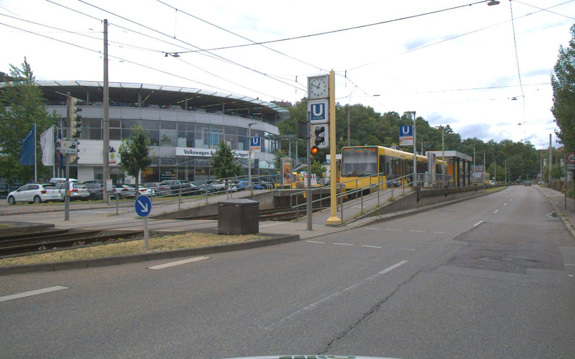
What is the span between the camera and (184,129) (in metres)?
66.3

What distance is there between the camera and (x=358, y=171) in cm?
2899

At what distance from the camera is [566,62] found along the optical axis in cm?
2832

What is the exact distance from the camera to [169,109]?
62.9 meters

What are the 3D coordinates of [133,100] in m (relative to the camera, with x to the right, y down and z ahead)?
(-23.34, -10.72, 70.98)

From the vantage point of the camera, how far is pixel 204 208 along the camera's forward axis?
23.5 meters

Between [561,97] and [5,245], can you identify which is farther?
[561,97]

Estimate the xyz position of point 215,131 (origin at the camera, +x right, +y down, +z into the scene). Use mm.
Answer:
(-10598, -5885, 66527)

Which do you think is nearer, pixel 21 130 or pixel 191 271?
pixel 191 271

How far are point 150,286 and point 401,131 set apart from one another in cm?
2155

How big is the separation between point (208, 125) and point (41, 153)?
21222 millimetres

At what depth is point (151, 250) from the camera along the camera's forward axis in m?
8.84

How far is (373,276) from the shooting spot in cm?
740

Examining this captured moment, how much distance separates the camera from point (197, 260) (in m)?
8.52

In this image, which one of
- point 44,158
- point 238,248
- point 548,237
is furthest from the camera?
point 44,158

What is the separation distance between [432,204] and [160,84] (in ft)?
141

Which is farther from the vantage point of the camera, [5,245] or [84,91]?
[84,91]

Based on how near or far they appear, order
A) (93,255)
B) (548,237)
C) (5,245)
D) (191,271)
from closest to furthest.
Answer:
(191,271), (93,255), (5,245), (548,237)

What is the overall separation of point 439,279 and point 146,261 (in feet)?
16.1

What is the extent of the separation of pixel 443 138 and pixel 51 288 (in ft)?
102

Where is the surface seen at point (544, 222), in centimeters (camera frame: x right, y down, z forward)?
(1044, 180, 2005)

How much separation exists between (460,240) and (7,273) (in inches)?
402

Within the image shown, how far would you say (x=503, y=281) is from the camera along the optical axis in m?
7.41
